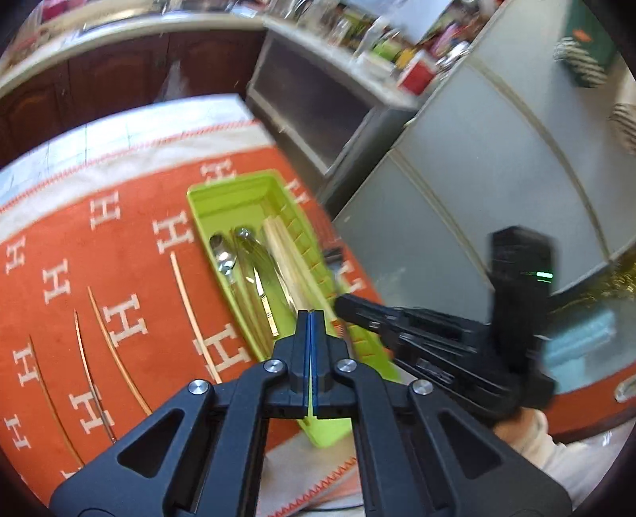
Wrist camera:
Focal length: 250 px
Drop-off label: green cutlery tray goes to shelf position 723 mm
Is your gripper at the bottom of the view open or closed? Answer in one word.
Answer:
Closed
how far away is point [138, 411] from the camera in this shot
Measure in m.
Answer:
about 0.158 m
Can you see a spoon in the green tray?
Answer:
Yes, there is a spoon in the green tray.
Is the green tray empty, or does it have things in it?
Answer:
The green tray has utensils in it.
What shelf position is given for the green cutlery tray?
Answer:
The shelf position given is 723 mm.
